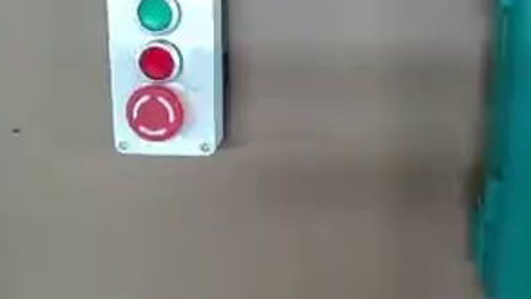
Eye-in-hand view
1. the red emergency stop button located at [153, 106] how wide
about 3.8 cm
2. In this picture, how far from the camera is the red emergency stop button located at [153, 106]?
about 47.0 cm
